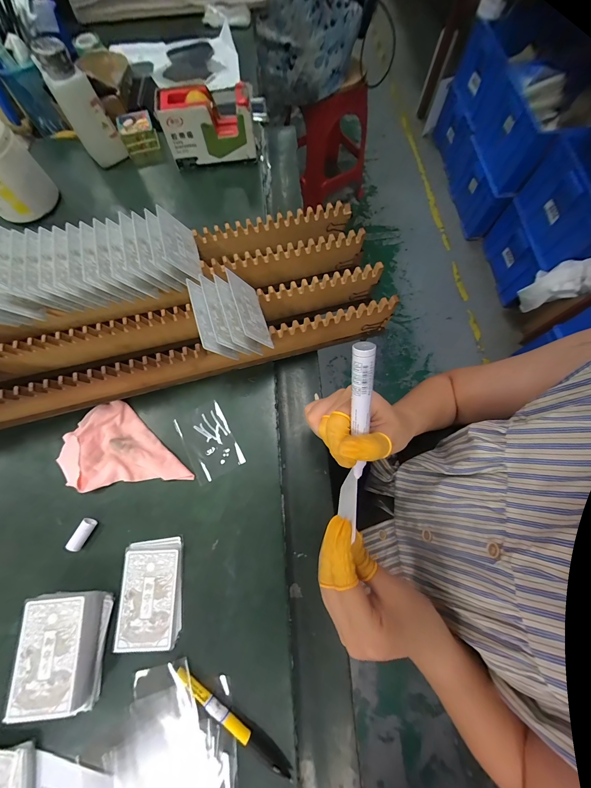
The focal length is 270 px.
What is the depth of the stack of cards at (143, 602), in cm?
27.6
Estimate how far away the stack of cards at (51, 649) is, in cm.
25.2
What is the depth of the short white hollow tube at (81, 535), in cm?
29.0
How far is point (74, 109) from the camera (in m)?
0.39
